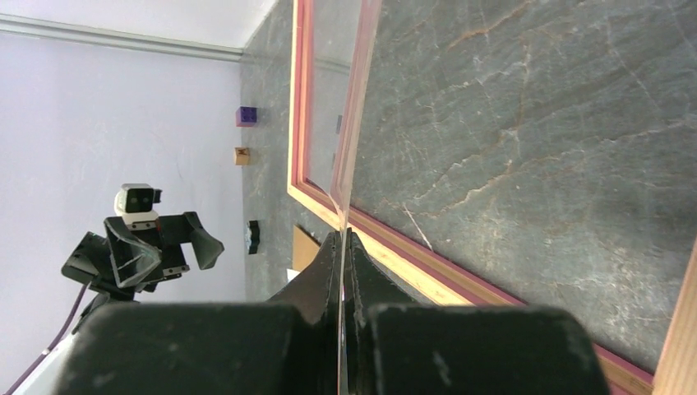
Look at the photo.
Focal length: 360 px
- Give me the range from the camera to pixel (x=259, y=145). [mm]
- Its depth is about 722mm.
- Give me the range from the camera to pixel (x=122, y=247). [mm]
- Its depth is about 486mm.
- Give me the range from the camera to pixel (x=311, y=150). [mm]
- Its depth is about 453mm.
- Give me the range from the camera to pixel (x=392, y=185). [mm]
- Its depth is about 294mm.
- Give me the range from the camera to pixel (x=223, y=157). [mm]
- Its depth is about 954mm.
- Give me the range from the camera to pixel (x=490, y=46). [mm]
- Its depth is about 201mm.
